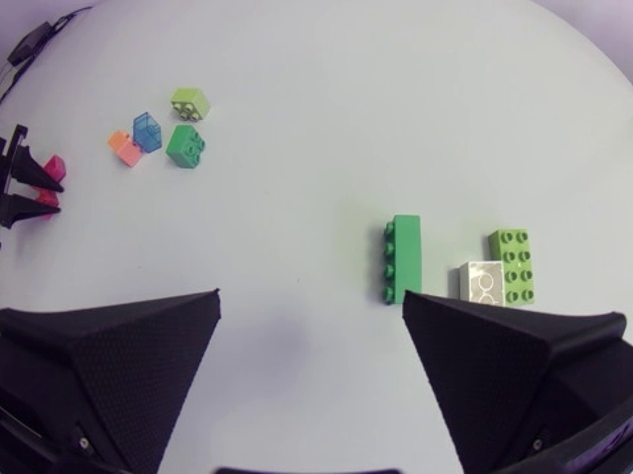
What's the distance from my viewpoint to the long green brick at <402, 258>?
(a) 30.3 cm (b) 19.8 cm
(b) 19.8 cm
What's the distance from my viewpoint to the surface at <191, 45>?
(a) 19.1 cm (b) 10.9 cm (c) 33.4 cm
(c) 33.4 cm
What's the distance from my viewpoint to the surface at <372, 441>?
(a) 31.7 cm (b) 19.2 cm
(b) 19.2 cm
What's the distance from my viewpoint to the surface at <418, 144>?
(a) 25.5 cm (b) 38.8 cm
(a) 25.5 cm
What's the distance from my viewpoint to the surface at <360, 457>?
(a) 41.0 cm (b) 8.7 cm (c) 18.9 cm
(c) 18.9 cm
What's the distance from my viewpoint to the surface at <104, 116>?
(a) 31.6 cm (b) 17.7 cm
(a) 31.6 cm
